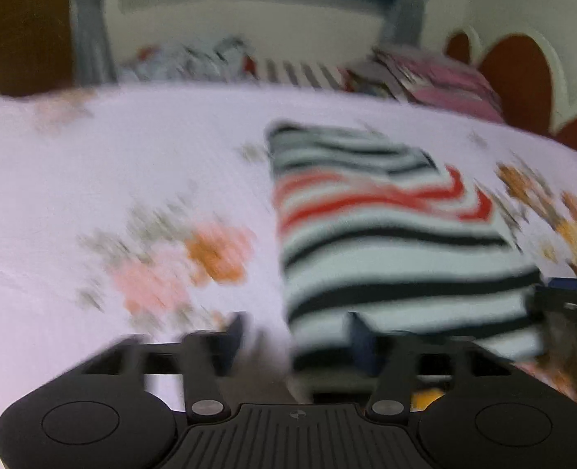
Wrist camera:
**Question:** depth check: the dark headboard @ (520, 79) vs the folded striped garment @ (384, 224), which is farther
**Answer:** dark headboard

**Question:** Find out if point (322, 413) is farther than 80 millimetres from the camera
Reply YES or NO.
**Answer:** NO

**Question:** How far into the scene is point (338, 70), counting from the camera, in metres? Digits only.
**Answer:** 1.632

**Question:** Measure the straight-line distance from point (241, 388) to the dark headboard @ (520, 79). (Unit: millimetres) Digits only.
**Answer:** 1590

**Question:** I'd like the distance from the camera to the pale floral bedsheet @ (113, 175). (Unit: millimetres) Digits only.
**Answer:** 301

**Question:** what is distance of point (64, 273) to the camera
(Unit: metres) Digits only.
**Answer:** 0.206

